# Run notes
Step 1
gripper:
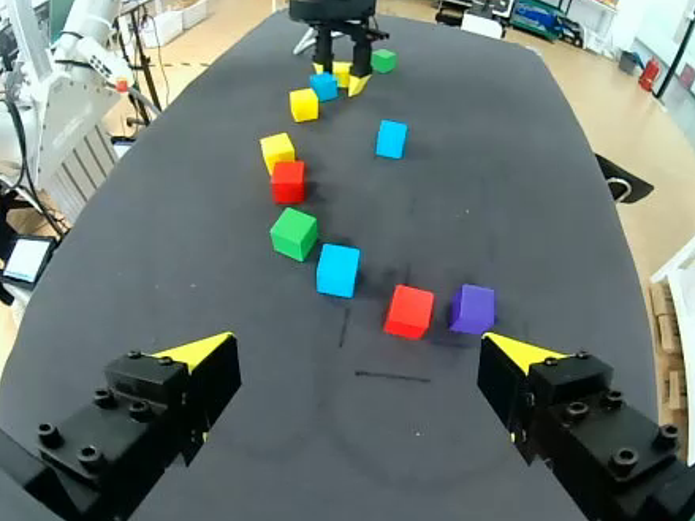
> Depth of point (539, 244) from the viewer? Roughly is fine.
306 millimetres
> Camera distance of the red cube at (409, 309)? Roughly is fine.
242 millimetres
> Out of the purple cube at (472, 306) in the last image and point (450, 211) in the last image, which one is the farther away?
Point (450, 211) in the last image
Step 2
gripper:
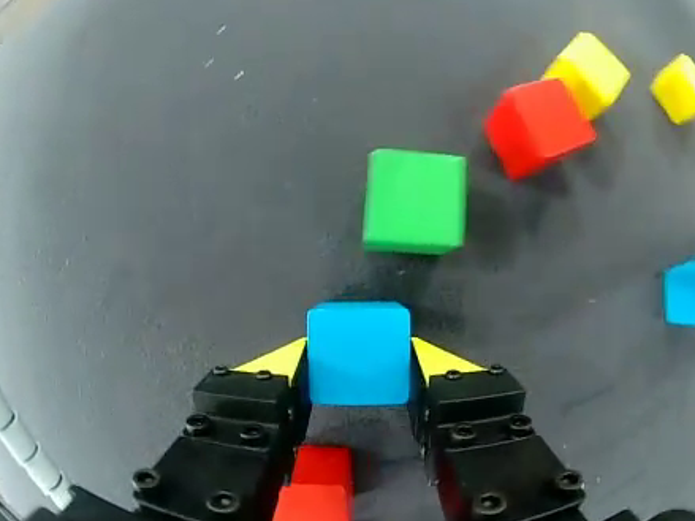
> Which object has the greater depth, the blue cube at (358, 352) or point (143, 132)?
Point (143, 132)
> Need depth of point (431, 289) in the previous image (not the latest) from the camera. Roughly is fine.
283 millimetres
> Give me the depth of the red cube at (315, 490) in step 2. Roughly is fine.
94 millimetres
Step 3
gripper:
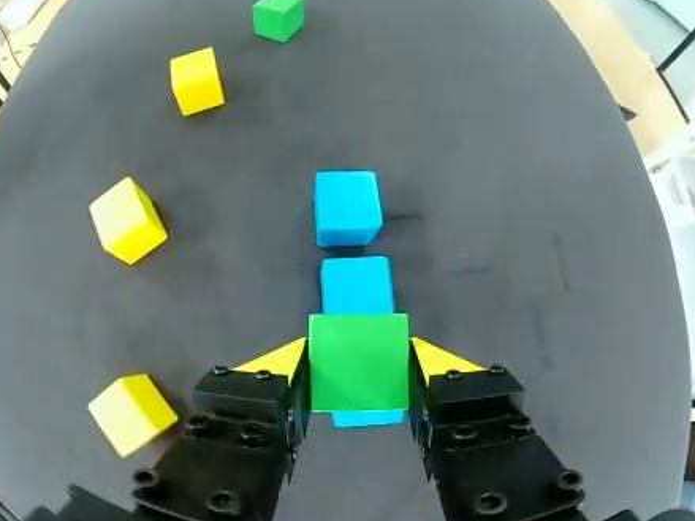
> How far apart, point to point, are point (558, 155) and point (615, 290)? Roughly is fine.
112 millimetres
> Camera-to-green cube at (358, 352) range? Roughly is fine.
92 millimetres
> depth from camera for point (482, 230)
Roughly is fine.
188 millimetres
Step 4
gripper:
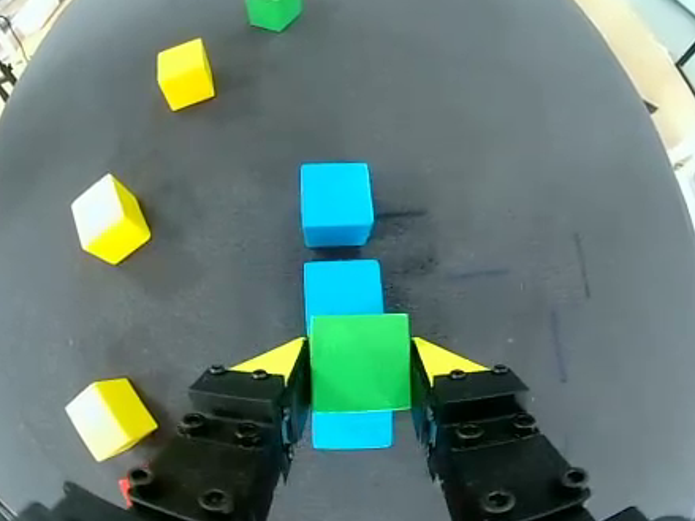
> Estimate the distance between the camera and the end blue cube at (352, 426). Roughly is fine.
113 millimetres
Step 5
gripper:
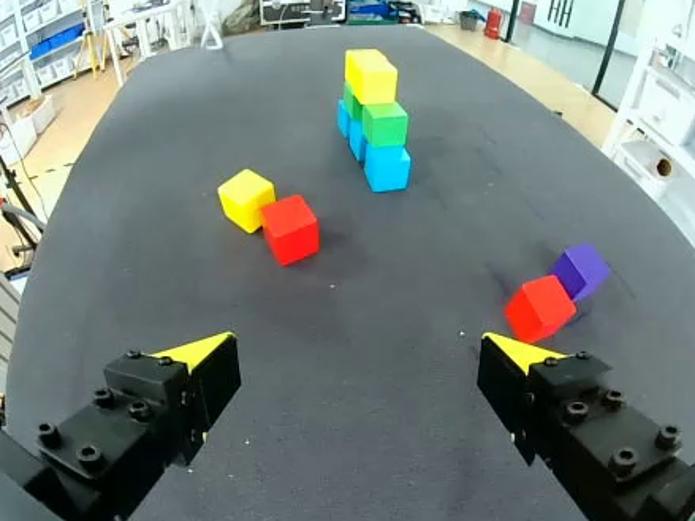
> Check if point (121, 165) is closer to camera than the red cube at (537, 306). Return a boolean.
False
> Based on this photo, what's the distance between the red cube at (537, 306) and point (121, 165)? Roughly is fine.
399 millimetres
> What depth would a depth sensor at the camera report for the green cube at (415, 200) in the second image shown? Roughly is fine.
98 millimetres
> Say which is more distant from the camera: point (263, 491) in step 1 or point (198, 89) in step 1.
Point (198, 89) in step 1
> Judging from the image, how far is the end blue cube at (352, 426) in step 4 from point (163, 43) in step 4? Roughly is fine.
287 millimetres
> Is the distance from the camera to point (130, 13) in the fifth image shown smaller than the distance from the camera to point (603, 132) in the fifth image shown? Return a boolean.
True
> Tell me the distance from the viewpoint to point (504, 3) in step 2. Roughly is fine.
129 millimetres
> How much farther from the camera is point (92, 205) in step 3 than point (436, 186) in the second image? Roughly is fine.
43 millimetres
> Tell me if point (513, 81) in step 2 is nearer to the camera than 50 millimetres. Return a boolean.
False
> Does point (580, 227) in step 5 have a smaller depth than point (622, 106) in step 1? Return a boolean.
True
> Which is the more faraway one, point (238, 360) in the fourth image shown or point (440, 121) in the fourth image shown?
Point (440, 121) in the fourth image shown
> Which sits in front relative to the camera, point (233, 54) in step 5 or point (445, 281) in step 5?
Point (445, 281) in step 5
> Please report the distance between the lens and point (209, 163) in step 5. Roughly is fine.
293 millimetres
